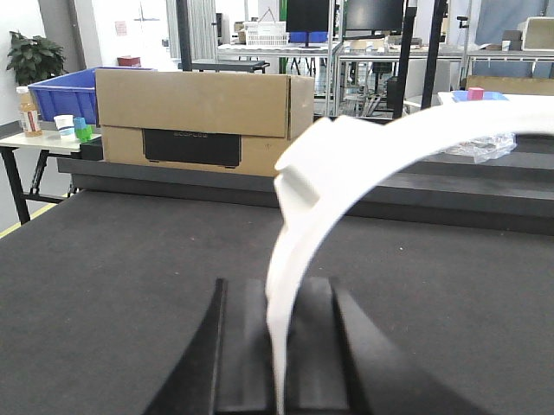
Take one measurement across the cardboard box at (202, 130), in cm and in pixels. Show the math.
Physical span ≈ 21.6 cm
Edges: (201, 170), (205, 73)
Span in the image = √((205 - 201)² + (170 - 73)²) = 97 px
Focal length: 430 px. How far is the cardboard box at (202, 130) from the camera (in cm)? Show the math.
Distance = focal length · physical span / span in the image = 430 · 21.6 / 97 = 95.8 cm
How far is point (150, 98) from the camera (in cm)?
95.6
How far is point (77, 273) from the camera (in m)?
0.740
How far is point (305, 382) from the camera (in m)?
0.077
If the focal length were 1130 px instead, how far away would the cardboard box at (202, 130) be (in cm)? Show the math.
Distance = focal length · physical span / span in the image = 1130 · 21.6 / 97 = 251.6 cm
